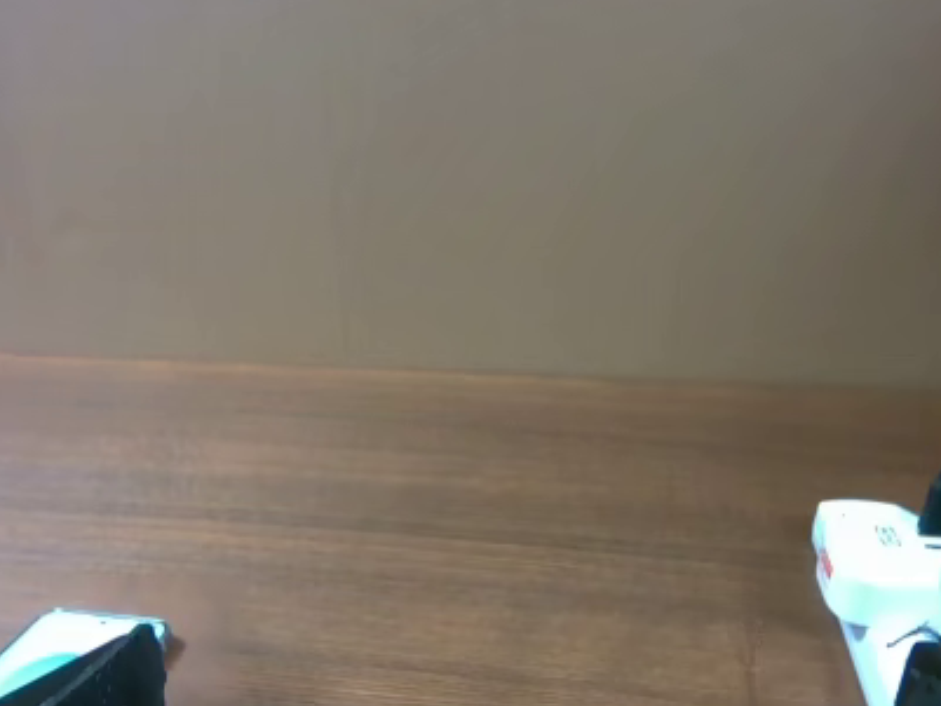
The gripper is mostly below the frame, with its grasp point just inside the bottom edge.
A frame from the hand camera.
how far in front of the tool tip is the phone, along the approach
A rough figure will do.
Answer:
Roughly 20 cm.
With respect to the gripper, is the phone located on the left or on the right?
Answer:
Left.
